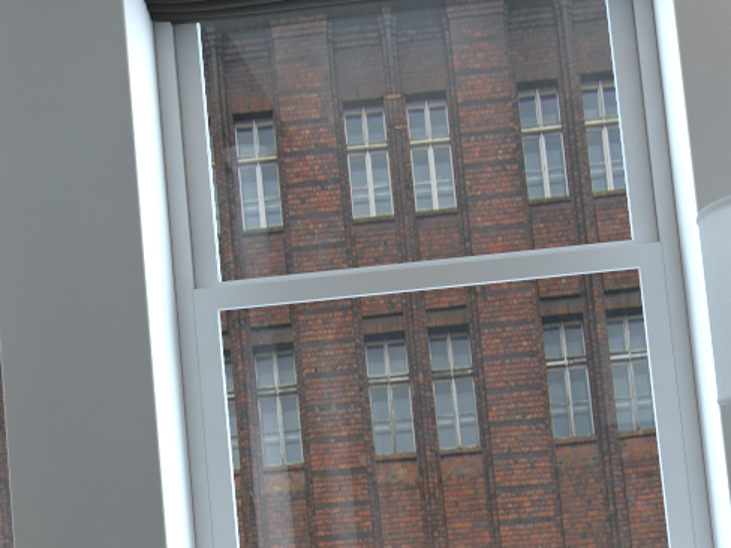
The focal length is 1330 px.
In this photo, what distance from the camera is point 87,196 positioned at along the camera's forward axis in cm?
352

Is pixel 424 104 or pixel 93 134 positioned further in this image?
pixel 424 104

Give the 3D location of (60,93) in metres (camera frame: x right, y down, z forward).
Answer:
(-0.80, -0.47, 3.57)

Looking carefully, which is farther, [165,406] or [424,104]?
[424,104]

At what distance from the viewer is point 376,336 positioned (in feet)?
12.3

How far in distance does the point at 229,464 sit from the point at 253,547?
0.79 feet

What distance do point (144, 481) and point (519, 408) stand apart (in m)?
1.05

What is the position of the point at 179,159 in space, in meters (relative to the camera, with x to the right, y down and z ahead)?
(-0.53, -0.33, 3.86)

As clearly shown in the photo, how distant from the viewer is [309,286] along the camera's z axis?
3.77 m

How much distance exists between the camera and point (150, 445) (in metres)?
3.43

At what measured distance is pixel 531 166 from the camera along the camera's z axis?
3.81 meters

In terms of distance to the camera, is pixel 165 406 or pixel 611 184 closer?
pixel 165 406

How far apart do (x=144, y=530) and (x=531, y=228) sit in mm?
1360

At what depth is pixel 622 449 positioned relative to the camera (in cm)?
364

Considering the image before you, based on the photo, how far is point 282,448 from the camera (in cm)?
373

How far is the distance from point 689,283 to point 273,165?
4.03ft

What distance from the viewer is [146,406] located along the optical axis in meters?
3.44

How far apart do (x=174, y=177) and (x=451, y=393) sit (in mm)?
1007

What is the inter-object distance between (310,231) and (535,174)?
2.18ft

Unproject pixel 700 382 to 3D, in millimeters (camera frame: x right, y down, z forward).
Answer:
(907, 294, 3562)

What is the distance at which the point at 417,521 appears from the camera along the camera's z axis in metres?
3.67
